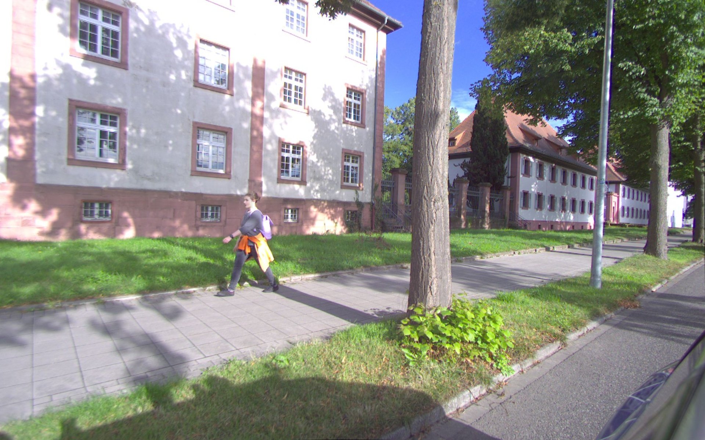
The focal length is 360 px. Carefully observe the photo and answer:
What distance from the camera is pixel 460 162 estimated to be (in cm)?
3170

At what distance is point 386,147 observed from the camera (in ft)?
146

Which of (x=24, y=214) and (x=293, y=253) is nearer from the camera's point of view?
(x=293, y=253)

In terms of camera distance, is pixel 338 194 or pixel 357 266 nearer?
pixel 357 266

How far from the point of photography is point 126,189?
41.1ft

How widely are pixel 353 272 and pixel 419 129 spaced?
4.32 meters

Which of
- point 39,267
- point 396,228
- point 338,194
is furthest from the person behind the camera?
point 396,228

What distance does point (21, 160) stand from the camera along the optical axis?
10774mm

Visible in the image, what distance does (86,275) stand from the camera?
537 cm

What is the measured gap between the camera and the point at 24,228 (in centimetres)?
1085

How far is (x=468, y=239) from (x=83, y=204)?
1400cm

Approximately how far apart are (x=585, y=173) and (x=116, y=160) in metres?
47.8

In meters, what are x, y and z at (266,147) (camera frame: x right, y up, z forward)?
(-3.58, 2.89, 16.05)

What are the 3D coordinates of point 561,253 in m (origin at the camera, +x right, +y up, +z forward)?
(7.63, -1.31, 13.02)

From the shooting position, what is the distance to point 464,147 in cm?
3624

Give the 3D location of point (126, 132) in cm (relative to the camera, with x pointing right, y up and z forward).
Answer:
(-763, 276, 1256)

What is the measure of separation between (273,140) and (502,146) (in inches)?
829

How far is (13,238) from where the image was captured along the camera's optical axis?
31.4 feet

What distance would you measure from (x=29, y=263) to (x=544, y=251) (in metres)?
14.6

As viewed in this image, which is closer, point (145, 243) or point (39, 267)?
point (39, 267)

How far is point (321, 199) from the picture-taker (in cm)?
1810

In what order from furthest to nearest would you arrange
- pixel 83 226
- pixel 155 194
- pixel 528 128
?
pixel 528 128 → pixel 155 194 → pixel 83 226

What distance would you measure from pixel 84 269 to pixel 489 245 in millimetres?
11778
